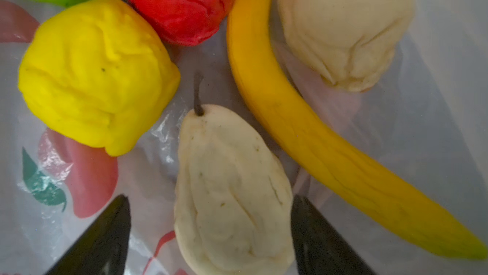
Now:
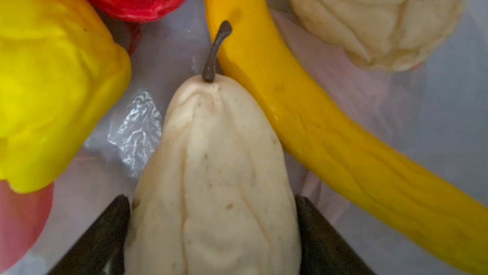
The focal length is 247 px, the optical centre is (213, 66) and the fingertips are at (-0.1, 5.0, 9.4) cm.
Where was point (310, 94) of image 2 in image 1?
[299, 109]
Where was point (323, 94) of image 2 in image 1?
[308, 108]
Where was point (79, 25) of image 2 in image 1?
[158, 47]
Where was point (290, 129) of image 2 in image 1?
[285, 133]
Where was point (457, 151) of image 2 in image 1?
[415, 157]
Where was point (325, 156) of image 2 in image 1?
[309, 154]
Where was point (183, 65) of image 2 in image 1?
[209, 79]
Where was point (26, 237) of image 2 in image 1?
[104, 193]
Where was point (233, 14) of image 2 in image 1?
[245, 46]
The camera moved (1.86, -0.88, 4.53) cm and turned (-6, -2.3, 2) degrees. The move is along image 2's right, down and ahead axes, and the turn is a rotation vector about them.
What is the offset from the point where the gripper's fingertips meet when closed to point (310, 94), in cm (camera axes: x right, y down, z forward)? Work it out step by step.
Match in image 1: (299, 109)
Lens distortion: small, but non-square pixels can throw off triangulation
Depth by eye ≈ 10.2 cm
Right of the camera = (x - centre x) × depth / focal length = (310 - 213) × 10.2 / 247 = 4.0 cm
Down from the camera = (y - centre y) × depth / focal length = (94 - 66) × 10.2 / 247 = 1.2 cm
From the fingertips = (right, down, depth) - fingertips = (4.0, 1.2, 10.2) - (-0.1, 5.0, 9.4) = (4.1, -3.8, 0.8) cm
Between the fingers? no
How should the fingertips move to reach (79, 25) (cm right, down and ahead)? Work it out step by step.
Match in image 1: (158, 47)
Lens distortion: small
With the camera's turn undone = (158, 47) rotated by (6, 2.3, -2) degrees = (167, 23)
Disparity in x = 167 - 79 = 88 px
Pixels from centre = 167 - 213 = -46 px
Depth = (focal length × move right - pixels from centre × move ahead) / disparity = (247 × 1.86 - (-46) × 4.53) / 88 = (459.42 - (-208.38)) / 88 = 667.8 / 88 = 7.6 cm
Right of the camera = (x - centre x) × depth / focal length = (79 - 213) × 7.6 / 247 = -4.1 cm
Down from the camera = (y - centre y) × depth / focal length = (25 - 66) × 7.6 / 247 = -1.3 cm
From the fingertips = (right, down, depth) - fingertips = (-4.1, -1.3, 7.6) - (-0.1, 5.0, 9.4) = (-4.0, -6.3, -1.8) cm
Between the fingers? no
